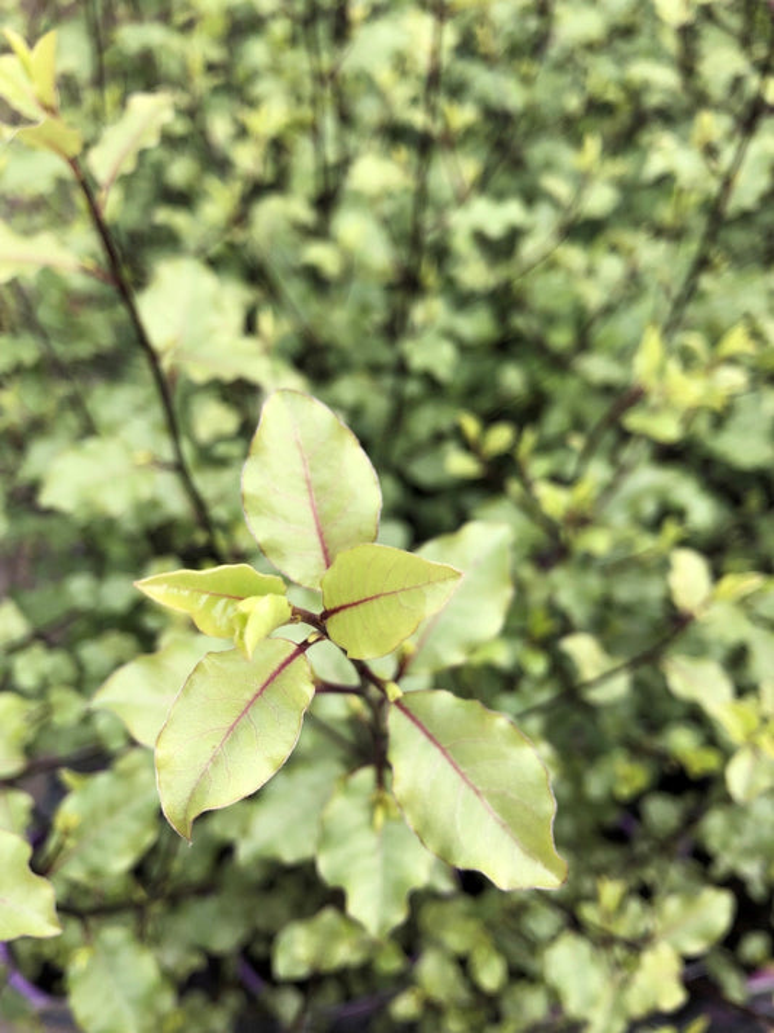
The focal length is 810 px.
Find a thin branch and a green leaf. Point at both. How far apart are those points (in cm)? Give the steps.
Thin branch: pixel (147, 353), depth ≈ 19.7 cm
Green leaf: pixel (307, 487), depth ≈ 14.0 cm
Offset across the image ≈ 5.6 cm
Depth offset = 19.7 - 14.0 = 5.7 cm
Distance = √(offset across the image² + depth offset²) = √(5.6² + 5.7²) = 8.0 cm
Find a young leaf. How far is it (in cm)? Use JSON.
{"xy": [474, 789], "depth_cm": 13.7}
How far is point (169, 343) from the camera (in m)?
0.215
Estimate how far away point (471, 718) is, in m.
0.144
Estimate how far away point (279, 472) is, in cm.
13.8
